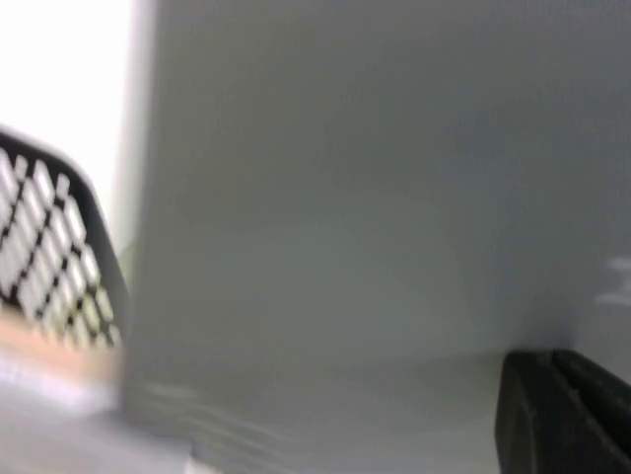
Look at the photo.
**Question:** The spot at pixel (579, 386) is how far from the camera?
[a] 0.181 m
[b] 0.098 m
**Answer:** [b] 0.098 m

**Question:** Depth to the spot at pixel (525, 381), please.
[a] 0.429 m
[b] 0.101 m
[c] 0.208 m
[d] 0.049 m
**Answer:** [b] 0.101 m

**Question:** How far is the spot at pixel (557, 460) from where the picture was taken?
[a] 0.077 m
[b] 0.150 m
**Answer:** [a] 0.077 m

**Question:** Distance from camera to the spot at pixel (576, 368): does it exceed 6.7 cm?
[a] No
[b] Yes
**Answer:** [b] Yes

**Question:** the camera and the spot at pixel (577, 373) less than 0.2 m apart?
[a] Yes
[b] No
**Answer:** [a] Yes

